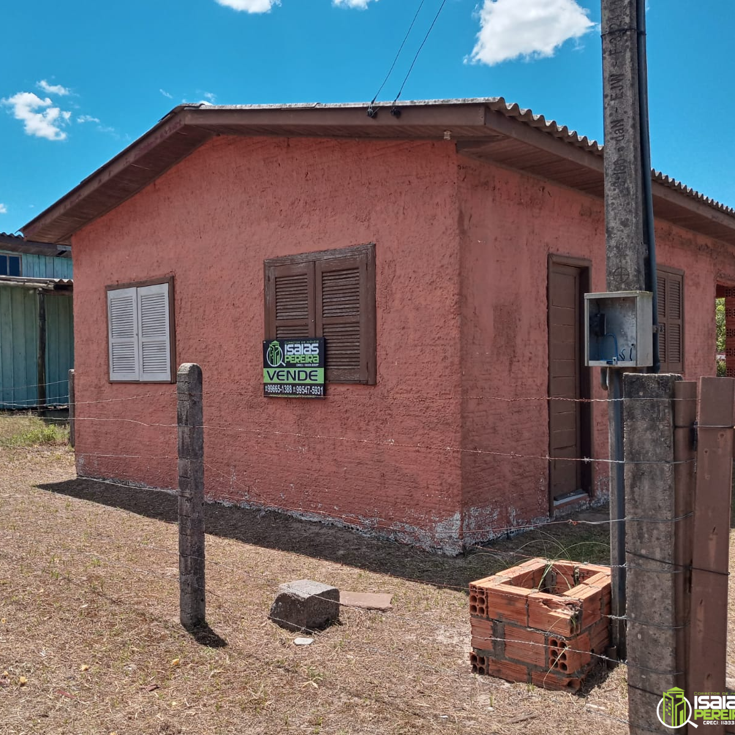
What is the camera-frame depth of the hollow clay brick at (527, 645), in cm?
372.9
